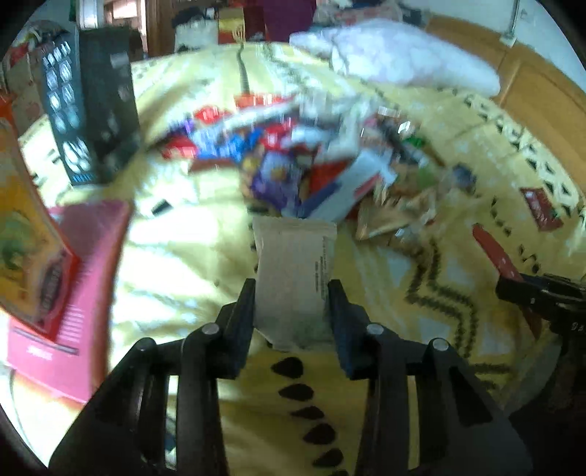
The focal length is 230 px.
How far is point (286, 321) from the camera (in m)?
0.10
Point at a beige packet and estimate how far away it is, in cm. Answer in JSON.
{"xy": [293, 248], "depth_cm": 11.9}
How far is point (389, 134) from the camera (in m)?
0.27
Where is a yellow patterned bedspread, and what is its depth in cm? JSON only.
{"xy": [186, 261], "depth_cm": 16.8}
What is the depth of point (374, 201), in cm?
18.6
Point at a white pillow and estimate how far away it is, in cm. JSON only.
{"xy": [381, 50], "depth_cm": 51.6}
